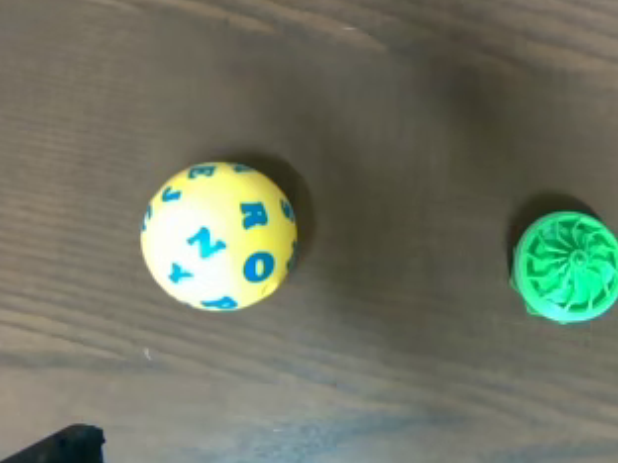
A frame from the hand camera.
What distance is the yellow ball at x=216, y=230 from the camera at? 25.6 cm
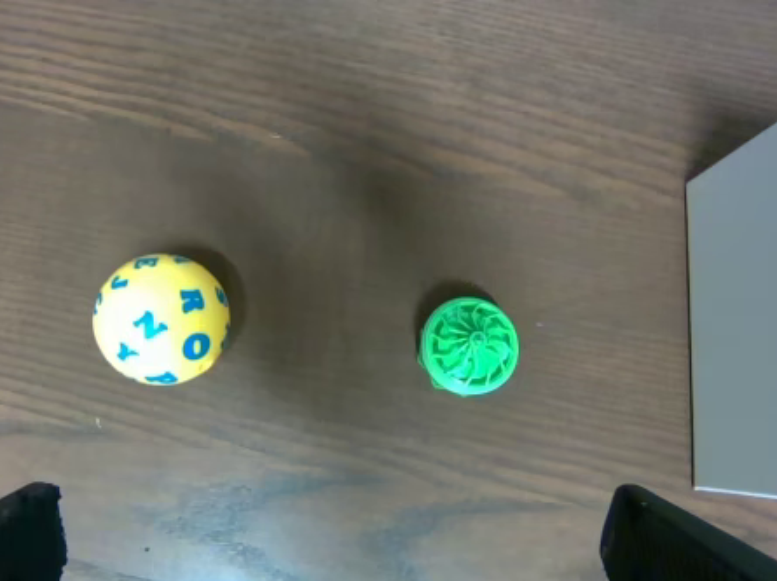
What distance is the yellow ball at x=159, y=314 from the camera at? 25.6 cm
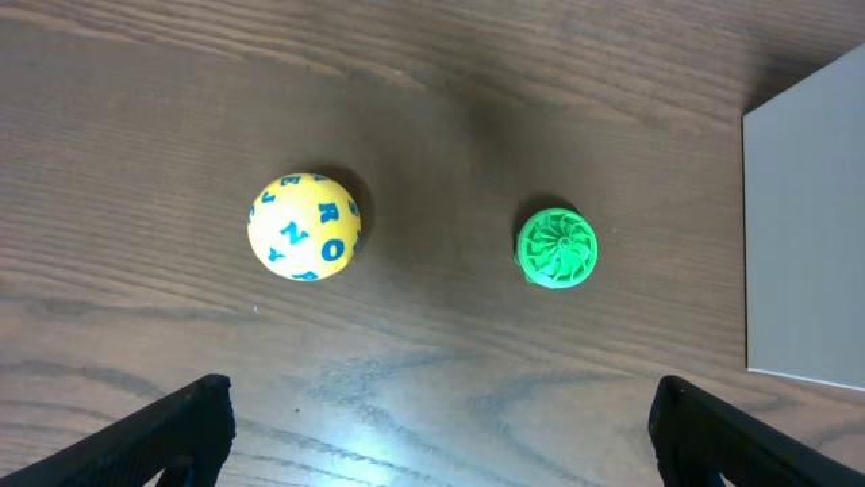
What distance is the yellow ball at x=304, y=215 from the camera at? 24.1 cm
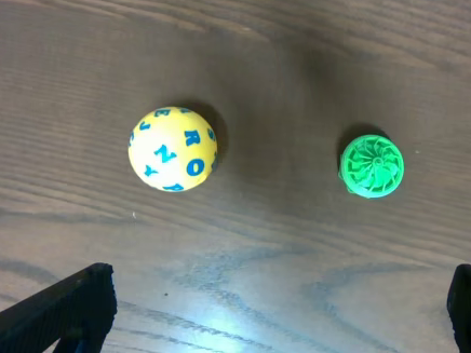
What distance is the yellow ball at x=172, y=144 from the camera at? 24.4 cm
